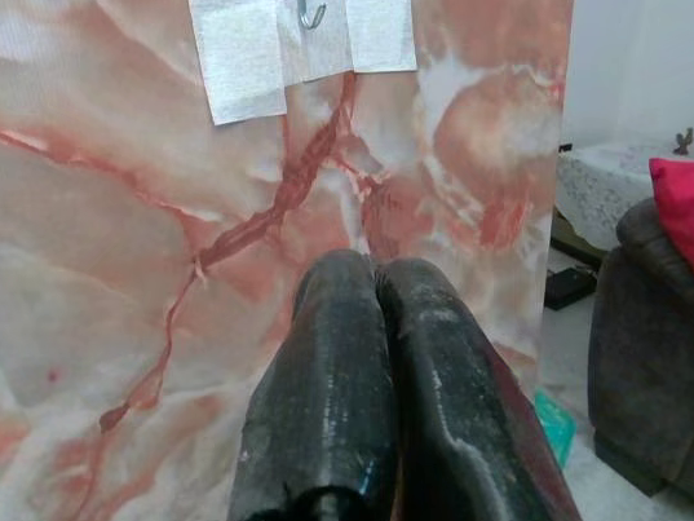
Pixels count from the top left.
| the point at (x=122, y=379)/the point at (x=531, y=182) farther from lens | The point at (x=531, y=182). |
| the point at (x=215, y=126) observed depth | 8.1 in. |
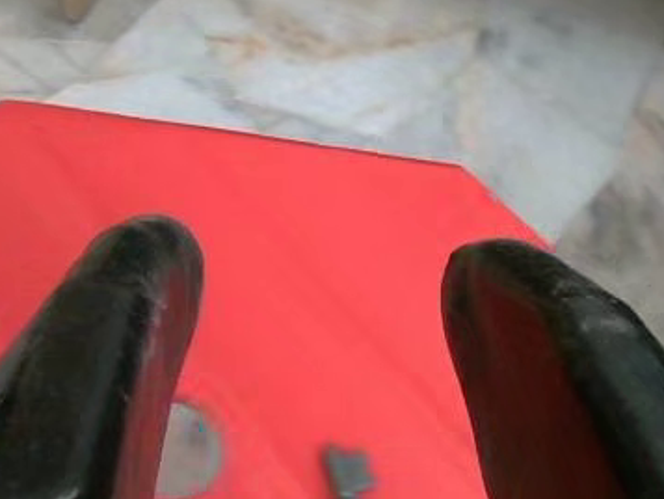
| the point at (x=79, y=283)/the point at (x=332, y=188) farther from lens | The point at (x=332, y=188). |
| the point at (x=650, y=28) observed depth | 41.9 in. |
